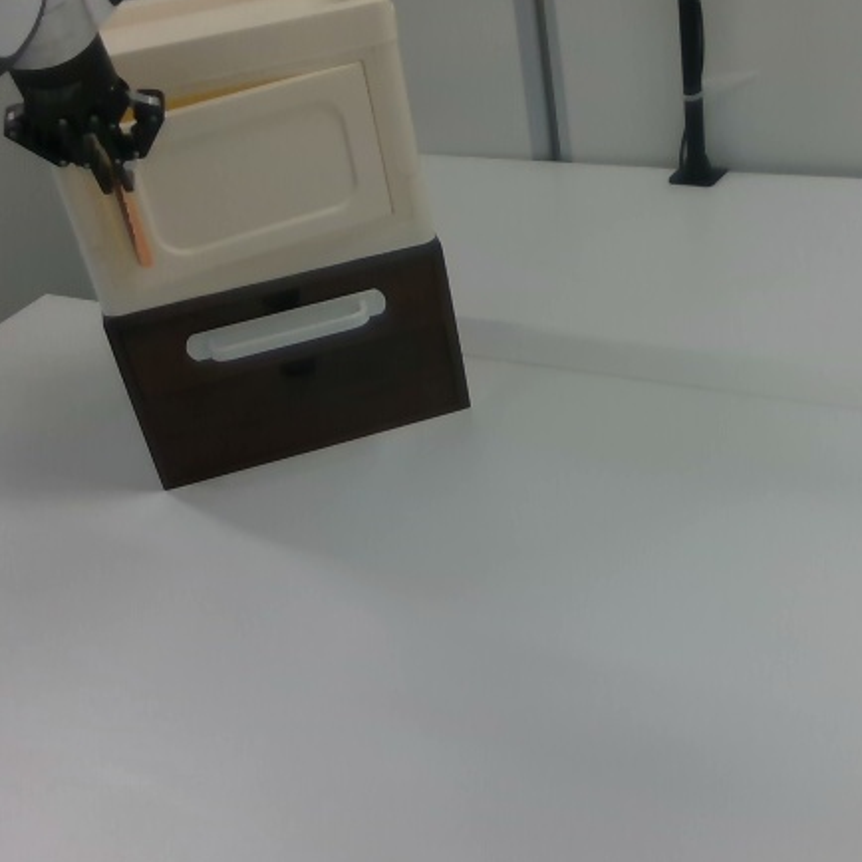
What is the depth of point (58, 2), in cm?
86.5
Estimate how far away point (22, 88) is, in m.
0.934
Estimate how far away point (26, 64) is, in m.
0.894
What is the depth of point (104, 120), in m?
0.990
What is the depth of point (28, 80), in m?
0.920
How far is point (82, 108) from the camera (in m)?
0.950
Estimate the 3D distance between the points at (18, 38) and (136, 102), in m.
0.195
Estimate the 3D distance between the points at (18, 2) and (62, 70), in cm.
12.6
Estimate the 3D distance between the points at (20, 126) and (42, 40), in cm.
13.9
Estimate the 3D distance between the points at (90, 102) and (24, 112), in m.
0.075
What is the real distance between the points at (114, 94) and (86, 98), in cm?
3.4
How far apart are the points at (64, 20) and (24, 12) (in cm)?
8.0
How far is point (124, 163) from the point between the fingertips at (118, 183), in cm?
3.6
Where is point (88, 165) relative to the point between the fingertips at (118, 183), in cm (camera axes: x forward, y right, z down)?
-4.2, -1.2, -0.7
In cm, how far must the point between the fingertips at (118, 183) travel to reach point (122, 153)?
5.5
